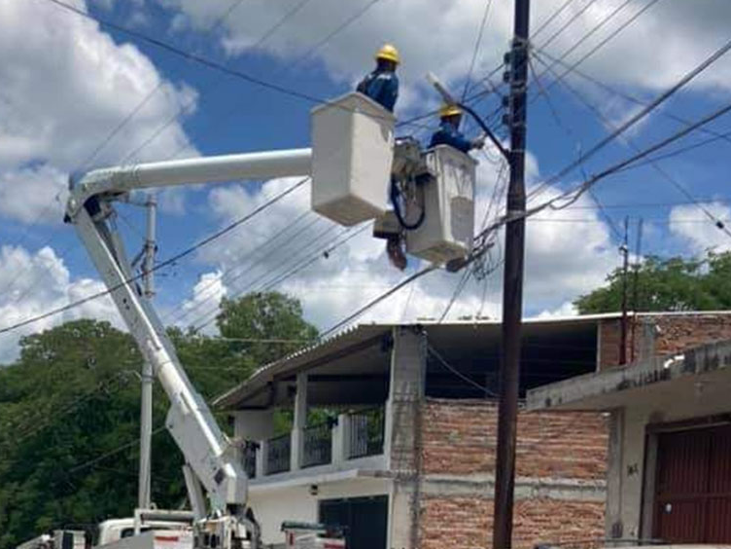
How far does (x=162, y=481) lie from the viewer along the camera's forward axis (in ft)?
149

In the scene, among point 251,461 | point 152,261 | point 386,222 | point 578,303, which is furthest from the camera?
point 578,303

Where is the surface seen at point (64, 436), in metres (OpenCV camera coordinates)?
(-10.25, 5.51, 44.64)

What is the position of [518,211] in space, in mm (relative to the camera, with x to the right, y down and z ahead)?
(1787, -732, 15447)

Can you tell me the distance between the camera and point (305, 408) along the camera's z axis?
99.0 ft

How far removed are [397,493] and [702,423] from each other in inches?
368

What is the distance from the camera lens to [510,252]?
51.0 ft

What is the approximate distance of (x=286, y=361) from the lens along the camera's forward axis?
94.4 feet

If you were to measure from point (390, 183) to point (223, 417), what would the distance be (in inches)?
1374

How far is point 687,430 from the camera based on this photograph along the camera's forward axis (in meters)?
15.4

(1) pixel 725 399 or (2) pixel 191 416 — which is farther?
(2) pixel 191 416

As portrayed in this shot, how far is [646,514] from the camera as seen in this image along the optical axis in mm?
16259

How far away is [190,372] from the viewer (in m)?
48.5

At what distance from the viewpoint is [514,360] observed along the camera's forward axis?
15.5m

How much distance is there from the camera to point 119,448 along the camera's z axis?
144 feet

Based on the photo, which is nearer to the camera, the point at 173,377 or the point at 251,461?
the point at 173,377

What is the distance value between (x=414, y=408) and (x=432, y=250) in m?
12.1

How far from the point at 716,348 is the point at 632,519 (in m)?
5.07

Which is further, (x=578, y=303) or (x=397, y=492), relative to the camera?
(x=578, y=303)

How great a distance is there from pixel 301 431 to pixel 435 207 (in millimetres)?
17790

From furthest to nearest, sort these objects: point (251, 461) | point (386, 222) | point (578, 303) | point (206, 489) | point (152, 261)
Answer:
point (578, 303) → point (251, 461) → point (152, 261) → point (206, 489) → point (386, 222)

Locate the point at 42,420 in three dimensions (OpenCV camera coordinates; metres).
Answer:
(-11.20, 5.07, 45.39)

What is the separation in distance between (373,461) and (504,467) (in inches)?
357
